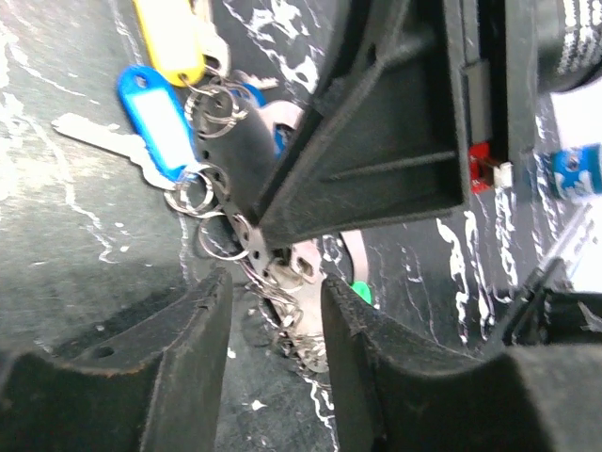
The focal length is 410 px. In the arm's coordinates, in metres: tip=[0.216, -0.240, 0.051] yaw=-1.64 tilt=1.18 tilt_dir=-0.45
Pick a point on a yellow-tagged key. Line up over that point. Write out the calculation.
Yellow-tagged key: at (167, 23)
Spot straight below the gripper: (215, 280)
Gap right in the image ≈ -0.031 m
Gap up in the image ≈ 0.106 m
Image right, in the arm's axes = (cos(yaw), sin(yaw)) = (cos(-1.64), sin(-1.64)) = (-0.069, -0.998)
Image up, in the arm's axes = (-sin(yaw), cos(yaw)) = (0.998, -0.069)
Move = gap right × image right + gap up × image up = -0.031 × (-0.069, -0.998) + 0.106 × (0.998, -0.069) = (0.108, 0.024) m
Goal = tip + move = (0.216, -0.240) + (0.108, 0.024) = (0.324, -0.216) m
Length of the move = √(0.108² + 0.024²) = 0.111 m
Lined up to begin with (within 0.02 m)? 0.111 ≥ 0.02, so no
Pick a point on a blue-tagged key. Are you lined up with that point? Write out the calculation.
Blue-tagged key: at (149, 98)
Spot straight below the gripper: (215, 280)
Gap right in the image ≈ -0.037 m
Gap up in the image ≈ 0.071 m
Image right, in the arm's axes = (cos(yaw), sin(yaw)) = (cos(-1.64), sin(-1.64)) = (-0.069, -0.998)
Image up, in the arm's axes = (-sin(yaw), cos(yaw)) = (0.998, -0.069)
Move = gap right × image right + gap up × image up = -0.037 × (-0.069, -0.998) + 0.071 × (0.998, -0.069) = (0.073, 0.032) m
Goal = tip + move = (0.216, -0.240) + (0.073, 0.032) = (0.289, -0.208) m
Length of the move = √(0.073² + 0.032²) = 0.080 m
Lined up (within 0.02 m)? 0.080 ≥ 0.02, so no
